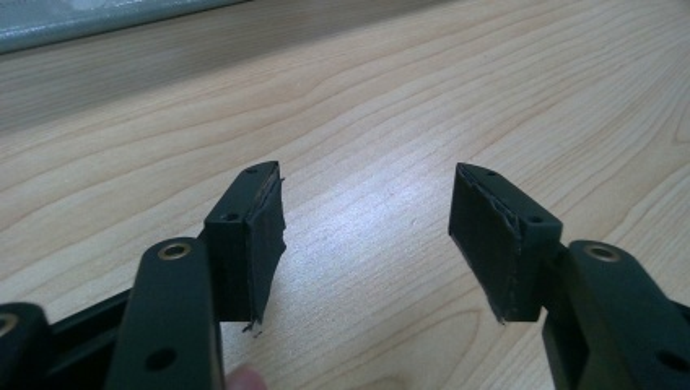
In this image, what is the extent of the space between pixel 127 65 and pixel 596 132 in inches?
9.73

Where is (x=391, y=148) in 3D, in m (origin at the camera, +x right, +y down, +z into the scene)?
(0.022, -0.022, 0.165)

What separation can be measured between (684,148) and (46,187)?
1.044 feet

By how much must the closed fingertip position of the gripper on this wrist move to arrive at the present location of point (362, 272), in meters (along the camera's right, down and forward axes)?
(-0.003, 0.027, 0.021)

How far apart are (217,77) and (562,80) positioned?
203 millimetres

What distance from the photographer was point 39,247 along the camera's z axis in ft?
0.381

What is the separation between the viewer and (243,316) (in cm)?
8.1

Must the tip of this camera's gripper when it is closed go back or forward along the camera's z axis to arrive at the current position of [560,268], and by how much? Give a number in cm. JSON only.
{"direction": "back", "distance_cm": 3.8}

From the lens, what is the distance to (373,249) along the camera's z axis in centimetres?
13.8

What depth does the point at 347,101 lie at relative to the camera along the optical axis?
175 millimetres

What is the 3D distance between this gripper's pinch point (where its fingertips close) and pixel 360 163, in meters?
0.049

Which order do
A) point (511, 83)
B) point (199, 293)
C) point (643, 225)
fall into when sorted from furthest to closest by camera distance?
point (511, 83), point (643, 225), point (199, 293)

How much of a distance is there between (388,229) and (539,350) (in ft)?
0.232

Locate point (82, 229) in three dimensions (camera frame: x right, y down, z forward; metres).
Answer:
(-0.091, 0.012, 0.121)

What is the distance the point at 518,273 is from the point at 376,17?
18.8cm

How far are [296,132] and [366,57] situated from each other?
0.068m

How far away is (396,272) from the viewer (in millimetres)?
135

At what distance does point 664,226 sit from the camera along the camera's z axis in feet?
0.565

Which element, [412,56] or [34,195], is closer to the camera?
[34,195]

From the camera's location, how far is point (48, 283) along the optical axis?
11.1cm

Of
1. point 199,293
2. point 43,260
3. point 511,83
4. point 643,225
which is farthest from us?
point 511,83

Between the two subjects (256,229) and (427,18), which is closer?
(256,229)

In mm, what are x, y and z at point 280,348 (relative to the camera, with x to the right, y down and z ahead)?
(-21, 50, 115)

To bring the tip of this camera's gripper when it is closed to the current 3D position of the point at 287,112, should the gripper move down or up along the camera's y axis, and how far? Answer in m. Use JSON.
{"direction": "up", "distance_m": 0.040}

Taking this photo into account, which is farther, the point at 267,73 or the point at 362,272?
the point at 267,73

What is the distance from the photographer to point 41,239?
117 mm

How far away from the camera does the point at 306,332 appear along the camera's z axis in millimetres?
118
